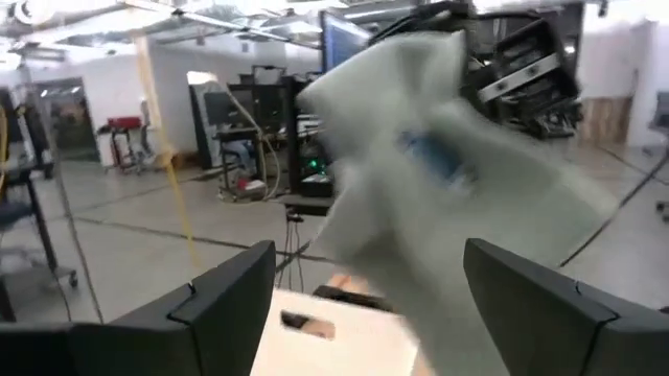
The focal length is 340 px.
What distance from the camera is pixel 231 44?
5.61 m

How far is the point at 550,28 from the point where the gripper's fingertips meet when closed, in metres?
0.20

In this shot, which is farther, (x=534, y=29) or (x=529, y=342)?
(x=534, y=29)

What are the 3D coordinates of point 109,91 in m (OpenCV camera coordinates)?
(-3.601, -1.582, 5.291)

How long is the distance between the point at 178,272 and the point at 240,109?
2.77 meters

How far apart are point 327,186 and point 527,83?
96.5cm

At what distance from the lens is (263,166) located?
5139 mm

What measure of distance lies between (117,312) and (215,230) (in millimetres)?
1481

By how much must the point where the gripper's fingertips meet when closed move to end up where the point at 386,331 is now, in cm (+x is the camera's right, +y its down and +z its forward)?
(4.6, 14.1, 27.7)

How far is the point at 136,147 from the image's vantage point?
18.517 ft

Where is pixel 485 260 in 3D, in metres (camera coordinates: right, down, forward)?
(0.041, 0.019, 0.093)

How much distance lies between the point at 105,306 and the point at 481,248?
2.99m

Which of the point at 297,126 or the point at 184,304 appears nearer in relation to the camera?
the point at 184,304

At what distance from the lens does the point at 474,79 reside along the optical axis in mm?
220

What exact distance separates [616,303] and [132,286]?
3163mm

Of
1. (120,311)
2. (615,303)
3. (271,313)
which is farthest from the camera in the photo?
(120,311)

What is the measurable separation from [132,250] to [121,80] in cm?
335.6

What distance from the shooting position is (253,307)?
0.281 ft

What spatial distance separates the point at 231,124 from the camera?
4.93 meters

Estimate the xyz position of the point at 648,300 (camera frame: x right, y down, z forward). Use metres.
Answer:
(2.087, 0.730, 2.248)

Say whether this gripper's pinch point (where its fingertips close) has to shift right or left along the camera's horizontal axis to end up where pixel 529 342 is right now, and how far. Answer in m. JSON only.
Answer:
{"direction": "right", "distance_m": 0.033}

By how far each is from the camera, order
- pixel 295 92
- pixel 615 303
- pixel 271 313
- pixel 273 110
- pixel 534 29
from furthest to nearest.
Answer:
pixel 273 110
pixel 295 92
pixel 271 313
pixel 534 29
pixel 615 303

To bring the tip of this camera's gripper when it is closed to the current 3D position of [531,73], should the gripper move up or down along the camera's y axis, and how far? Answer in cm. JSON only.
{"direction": "up", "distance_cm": 9.5}

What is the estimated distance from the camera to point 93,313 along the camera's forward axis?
7.667 ft

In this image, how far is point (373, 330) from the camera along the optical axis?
0.40 m

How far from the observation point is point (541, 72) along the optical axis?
0.710 ft

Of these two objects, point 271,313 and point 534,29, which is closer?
point 534,29
